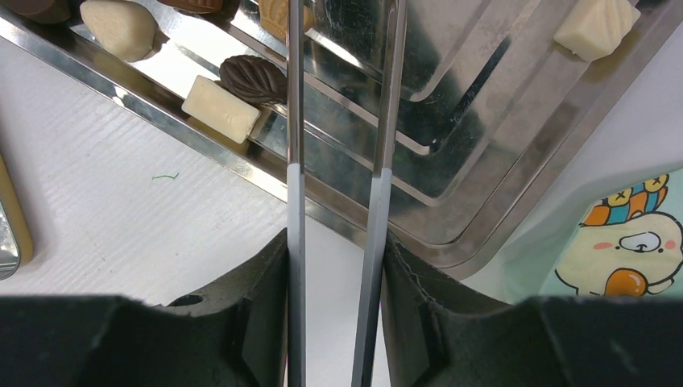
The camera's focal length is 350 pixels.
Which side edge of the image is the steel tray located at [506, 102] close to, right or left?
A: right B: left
A
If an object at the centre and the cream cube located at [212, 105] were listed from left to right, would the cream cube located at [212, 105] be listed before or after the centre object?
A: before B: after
A
